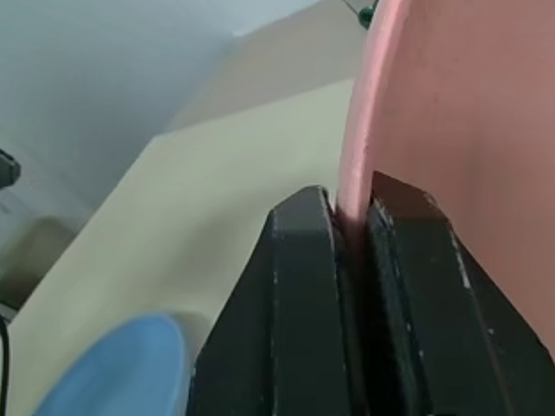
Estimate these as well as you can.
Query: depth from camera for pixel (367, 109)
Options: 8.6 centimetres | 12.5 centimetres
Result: 8.6 centimetres
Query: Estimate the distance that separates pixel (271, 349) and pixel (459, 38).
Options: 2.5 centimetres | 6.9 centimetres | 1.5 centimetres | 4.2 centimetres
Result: 6.9 centimetres
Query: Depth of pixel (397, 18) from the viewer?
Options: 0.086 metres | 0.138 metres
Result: 0.086 metres
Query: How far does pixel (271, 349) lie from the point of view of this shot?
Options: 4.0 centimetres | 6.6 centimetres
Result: 6.6 centimetres
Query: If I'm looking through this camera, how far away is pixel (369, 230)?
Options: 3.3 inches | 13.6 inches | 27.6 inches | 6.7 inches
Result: 3.3 inches
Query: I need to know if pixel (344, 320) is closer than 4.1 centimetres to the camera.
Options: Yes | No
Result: No
